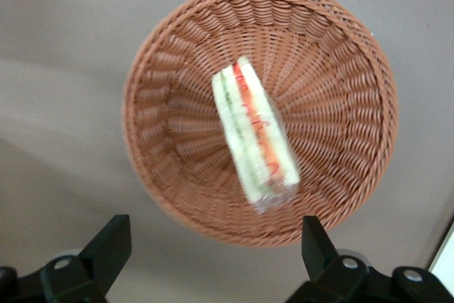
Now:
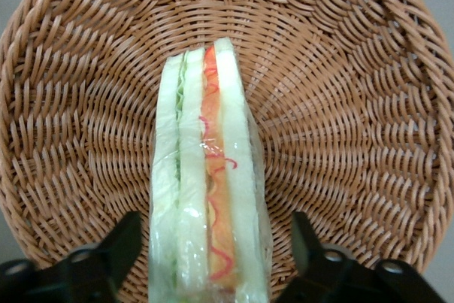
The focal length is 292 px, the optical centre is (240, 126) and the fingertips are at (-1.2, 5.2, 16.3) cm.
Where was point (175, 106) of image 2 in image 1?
[227, 103]
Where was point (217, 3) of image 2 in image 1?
[231, 35]
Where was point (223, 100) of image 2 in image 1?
[252, 92]
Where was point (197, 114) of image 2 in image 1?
[241, 104]
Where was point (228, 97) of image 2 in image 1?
[254, 90]
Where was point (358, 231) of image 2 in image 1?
[351, 148]
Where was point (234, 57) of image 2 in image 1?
[251, 66]
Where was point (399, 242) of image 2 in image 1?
[373, 146]
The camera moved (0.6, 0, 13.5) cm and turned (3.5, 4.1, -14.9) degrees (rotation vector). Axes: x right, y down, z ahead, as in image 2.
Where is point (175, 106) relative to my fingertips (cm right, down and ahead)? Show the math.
Same point in image 1: (227, 103)
Lens distortion: small
Without the rotation = (227, 103) rotated by (-3.5, -4.1, 14.9) degrees = (210, 115)
Parallax in x = 210 - 175 = 35 px
Pixels from centre = 210 - 240 = -30 px
Depth = (focal length * move right - pixels from centre * move ahead) / parallax = (292 * 0.6 - (-30) * 13.5) / 35 = (175.2 - (-405)) / 35 = 580.2 / 35 = 16.6 cm
Right of the camera = (x - centre x) * depth / focal length = (175 - 240) * 16.6 / 292 = -3.7 cm
Down from the camera = (y - centre y) * depth / focal length = (106 - 126) * 16.6 / 292 = -1.1 cm
Offset = (right, down, depth) - fingertips = (-3.7, -1.1, 16.6) - (-1.2, 5.2, 16.3) = (-2.5, -6.3, 0.3) cm
Would the fingertips close on that exact spot? no
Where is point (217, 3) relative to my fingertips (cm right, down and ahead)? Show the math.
Same point in image 1: (231, 35)
Lens distortion: small
Without the rotation = (231, 35) rotated by (-3.5, -4.1, 14.9) degrees = (232, 52)
Parallax in y = 52 - 3 = 49 px
Pixels from centre = 52 - 126 = -74 px
Depth = (focal length * move down - pixels from centre * move ahead) / parallax = (292 * 0 - (-74) * 13.5) / 49 = (0 - (-999)) / 49 = 999 / 49 = 20.4 cm
Right of the camera = (x - centre x) * depth / focal length = (217 - 240) * 20.4 / 292 = -1.6 cm
Down from the camera = (y - centre y) * depth / focal length = (3 - 126) * 20.4 / 292 = -8.6 cm
Offset = (right, down, depth) - fingertips = (-1.6, -8.6, 20.4) - (-1.2, 5.2, 16.3) = (-0.4, -13.8, 4.1) cm
Would the fingertips close on that exact spot? no
